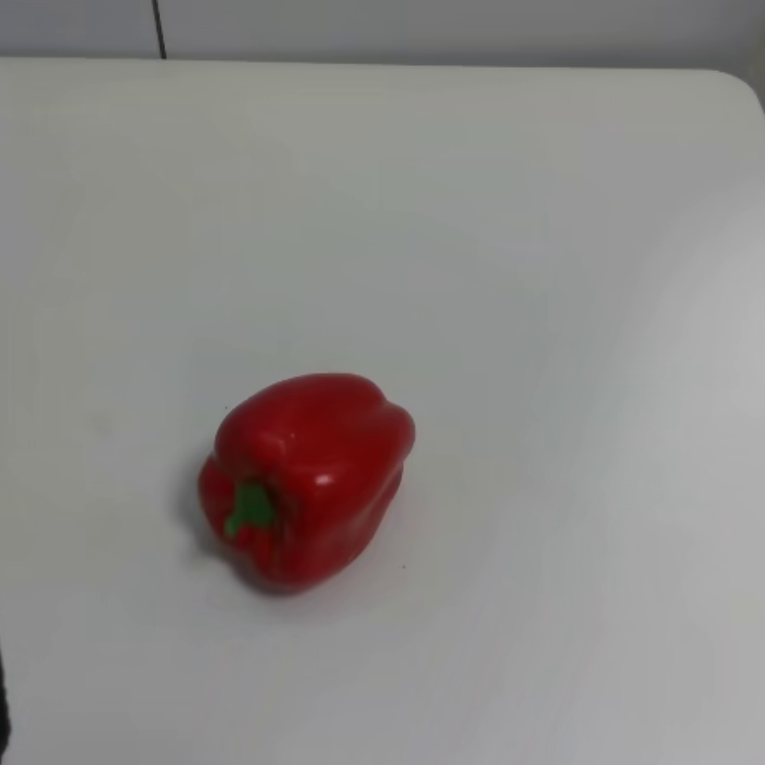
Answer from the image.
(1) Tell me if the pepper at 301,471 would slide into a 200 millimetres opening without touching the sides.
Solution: Yes
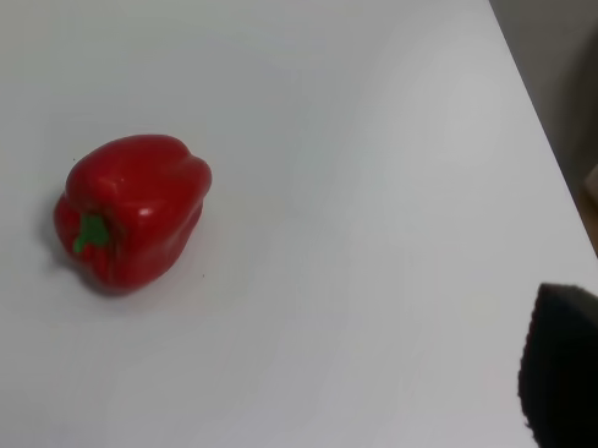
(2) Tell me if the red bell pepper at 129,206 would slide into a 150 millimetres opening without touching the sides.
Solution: Yes
